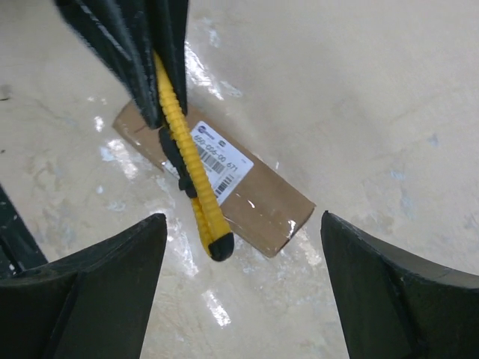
Q: How far does the arm still need to advance before the fingertips are even with the barcode label at (220, 166) in centimeters? Number only.
A: 13.7
Q: How far must the fingertips go to be at the brown box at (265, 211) in centimeters? Number only.
A: 17.1
Q: Can you confirm the barcode label at (220, 166) lies to the right of the end effector? (yes/no)
A: no
